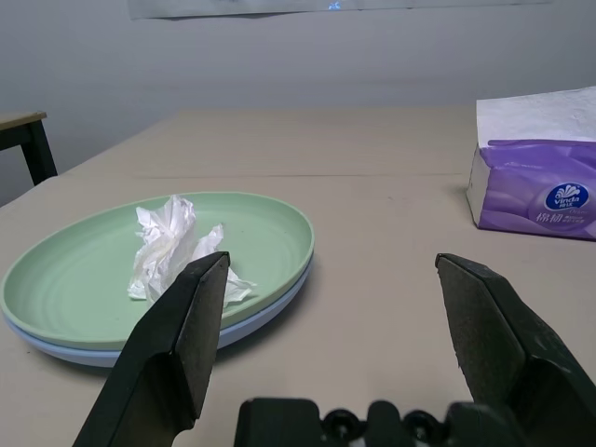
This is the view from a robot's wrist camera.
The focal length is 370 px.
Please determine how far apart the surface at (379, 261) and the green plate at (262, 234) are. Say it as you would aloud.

nine centimetres

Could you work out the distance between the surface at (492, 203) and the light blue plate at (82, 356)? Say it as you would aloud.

thirty-one centimetres

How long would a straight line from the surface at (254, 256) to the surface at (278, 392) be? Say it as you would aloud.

eleven centimetres

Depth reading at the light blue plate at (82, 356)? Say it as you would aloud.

seventeen centimetres

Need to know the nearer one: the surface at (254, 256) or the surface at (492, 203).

the surface at (254, 256)

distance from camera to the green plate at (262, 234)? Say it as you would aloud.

twenty-eight centimetres

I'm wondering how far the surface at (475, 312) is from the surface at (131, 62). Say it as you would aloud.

one hundred forty-nine centimetres

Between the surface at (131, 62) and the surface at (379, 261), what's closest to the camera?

the surface at (379, 261)

